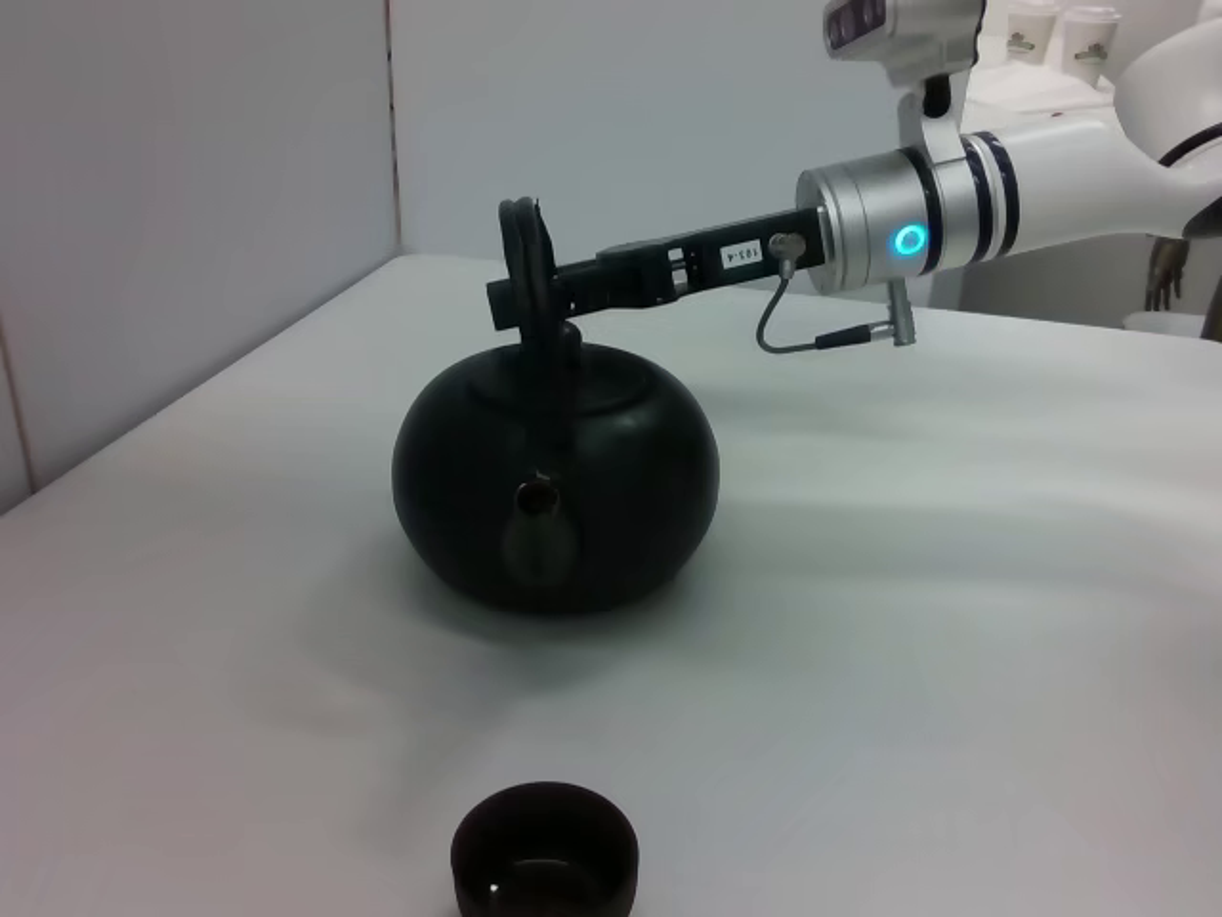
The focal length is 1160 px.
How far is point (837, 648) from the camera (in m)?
0.45
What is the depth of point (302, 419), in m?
0.62
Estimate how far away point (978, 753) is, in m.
0.40
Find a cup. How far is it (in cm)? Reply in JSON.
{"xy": [1093, 52], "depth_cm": 186.8}
